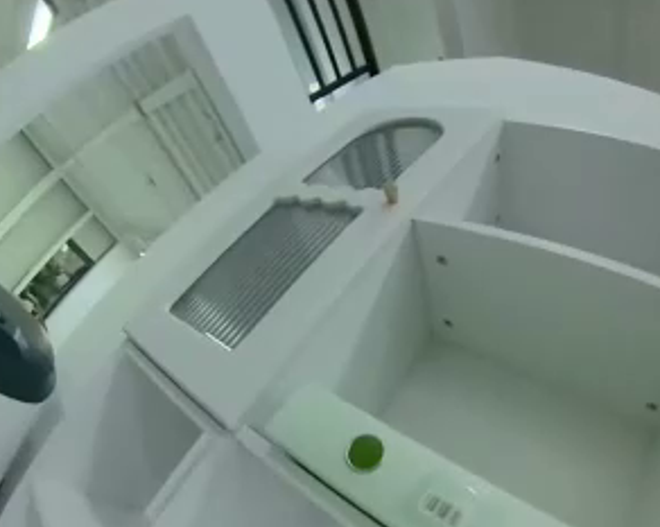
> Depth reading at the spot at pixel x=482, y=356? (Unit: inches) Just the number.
19.4
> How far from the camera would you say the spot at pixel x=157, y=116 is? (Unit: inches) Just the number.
94.9
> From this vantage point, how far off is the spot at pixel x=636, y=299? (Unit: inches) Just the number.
10.4
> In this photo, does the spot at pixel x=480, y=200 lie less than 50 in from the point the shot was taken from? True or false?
true
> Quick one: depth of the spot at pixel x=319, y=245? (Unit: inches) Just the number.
16.9
